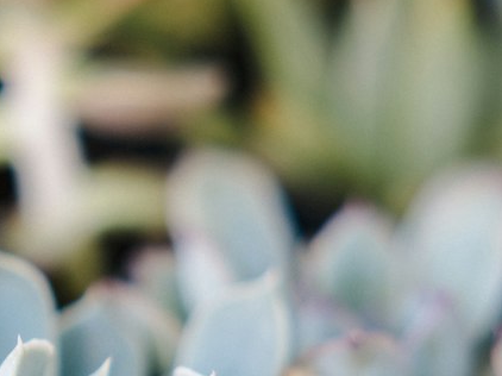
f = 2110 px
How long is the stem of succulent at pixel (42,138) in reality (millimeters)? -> 40 mm
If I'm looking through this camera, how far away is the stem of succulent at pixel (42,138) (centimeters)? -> 35 cm
